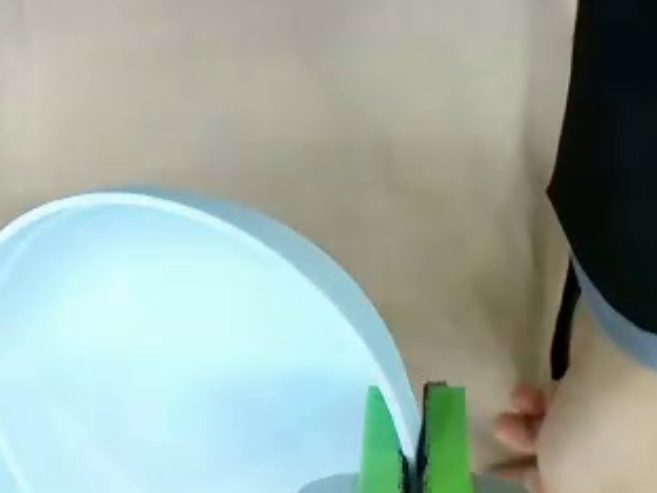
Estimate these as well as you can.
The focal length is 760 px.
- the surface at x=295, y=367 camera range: 15.6 centimeters
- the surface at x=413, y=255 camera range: 39.3 centimeters
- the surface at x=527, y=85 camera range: 36.9 centimeters
